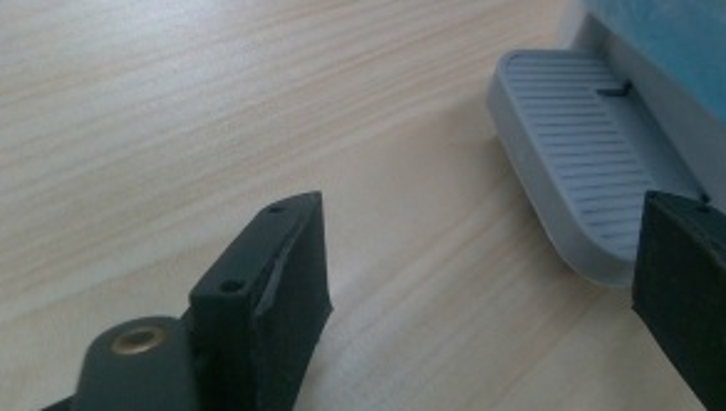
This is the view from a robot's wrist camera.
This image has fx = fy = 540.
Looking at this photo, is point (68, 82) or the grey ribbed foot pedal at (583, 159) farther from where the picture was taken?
Point (68, 82)
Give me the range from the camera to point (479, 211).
6.0 inches
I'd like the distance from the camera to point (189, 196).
5.7 inches
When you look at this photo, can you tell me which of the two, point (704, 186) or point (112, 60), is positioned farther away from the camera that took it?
Point (112, 60)
